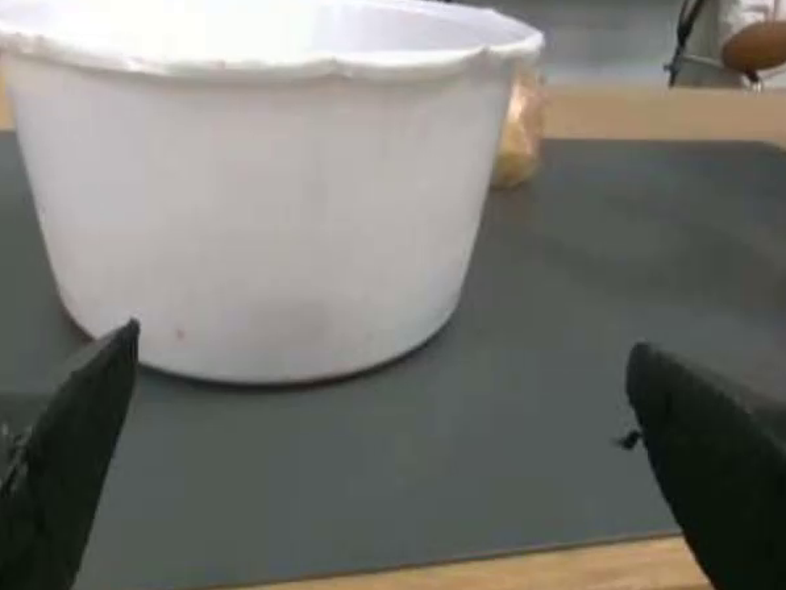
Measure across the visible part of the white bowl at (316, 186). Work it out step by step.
Physical span ≈ 17.3 cm
Endpoints: (28, 171), (483, 195)
Span in pixels = √((483 − 28)² + (195 − 171)²) = 456 px
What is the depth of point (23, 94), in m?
0.21
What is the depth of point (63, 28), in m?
0.31
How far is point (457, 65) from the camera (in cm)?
20.8
